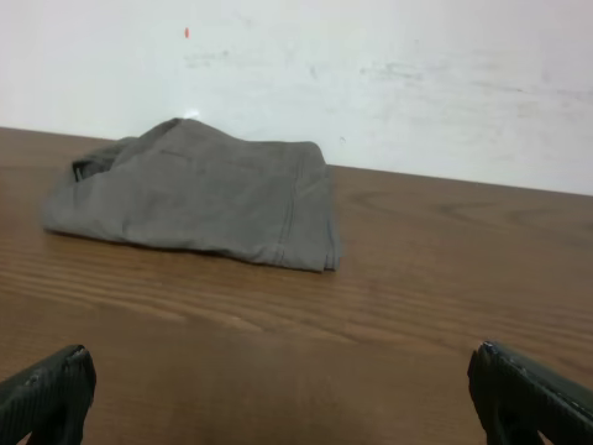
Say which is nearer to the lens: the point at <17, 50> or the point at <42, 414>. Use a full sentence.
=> When the point at <17, 50> and the point at <42, 414> are compared by distance to the camera, the closer is the point at <42, 414>.
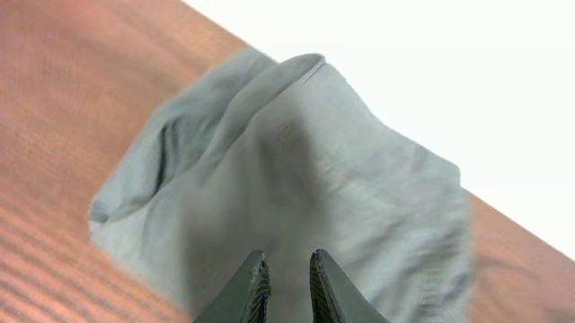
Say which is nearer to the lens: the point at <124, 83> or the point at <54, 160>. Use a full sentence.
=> When the point at <124, 83> and the point at <54, 160> are compared by distance to the camera, the closer is the point at <54, 160>.
